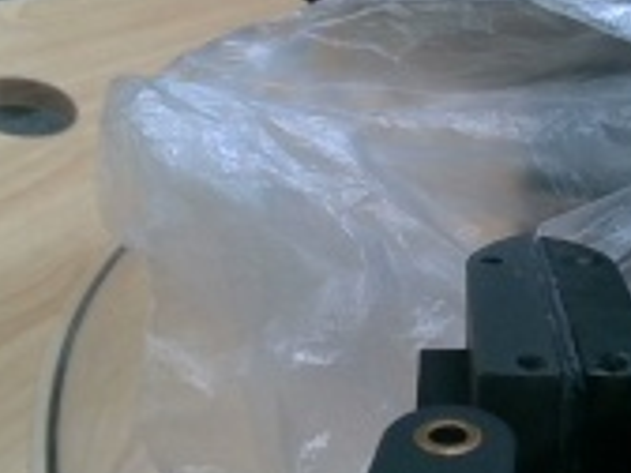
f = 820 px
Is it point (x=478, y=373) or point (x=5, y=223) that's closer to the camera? Looks like point (x=478, y=373).
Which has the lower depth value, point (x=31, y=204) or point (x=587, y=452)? Point (x=587, y=452).
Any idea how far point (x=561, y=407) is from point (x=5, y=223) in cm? Close to 32.8 cm.
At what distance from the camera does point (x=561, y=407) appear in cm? Estimated at 7.8 cm.
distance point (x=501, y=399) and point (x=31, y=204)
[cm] About 33.3 cm, straight-line.
